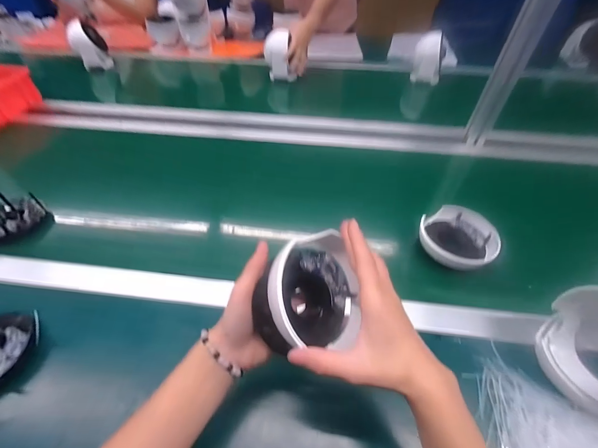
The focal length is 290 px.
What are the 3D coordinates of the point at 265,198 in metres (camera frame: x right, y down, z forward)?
(-0.140, -0.104, 1.189)

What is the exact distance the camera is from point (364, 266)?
0.24 metres

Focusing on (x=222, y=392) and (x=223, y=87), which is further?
(x=223, y=87)

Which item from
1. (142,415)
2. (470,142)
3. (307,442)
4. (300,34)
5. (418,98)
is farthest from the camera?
(418,98)

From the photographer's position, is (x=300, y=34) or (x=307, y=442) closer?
(x=307, y=442)

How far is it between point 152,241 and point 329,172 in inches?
27.23

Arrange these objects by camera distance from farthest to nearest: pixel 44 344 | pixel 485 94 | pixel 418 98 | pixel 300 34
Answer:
pixel 418 98, pixel 300 34, pixel 485 94, pixel 44 344

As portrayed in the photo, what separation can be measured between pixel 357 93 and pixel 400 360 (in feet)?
3.76

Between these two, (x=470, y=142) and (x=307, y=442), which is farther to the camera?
(x=470, y=142)

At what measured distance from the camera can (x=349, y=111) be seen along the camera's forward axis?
1.21 metres

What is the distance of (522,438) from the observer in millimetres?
307

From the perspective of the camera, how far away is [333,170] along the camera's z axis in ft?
3.83

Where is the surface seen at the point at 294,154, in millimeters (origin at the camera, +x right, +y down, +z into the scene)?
(-17, -278, 1150)

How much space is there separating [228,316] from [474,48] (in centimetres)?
166.8

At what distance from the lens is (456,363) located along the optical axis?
365 millimetres

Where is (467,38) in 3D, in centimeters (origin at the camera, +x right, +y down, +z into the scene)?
(78.7, -86.7, 135.2)

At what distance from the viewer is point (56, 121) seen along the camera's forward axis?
820mm

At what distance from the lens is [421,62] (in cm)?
87.8

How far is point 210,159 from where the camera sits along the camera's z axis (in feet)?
3.66

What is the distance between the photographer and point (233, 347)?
0.868 ft

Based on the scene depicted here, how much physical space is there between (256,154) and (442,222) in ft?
2.67

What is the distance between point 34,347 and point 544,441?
1.964ft

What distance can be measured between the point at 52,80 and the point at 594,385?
6.151 ft
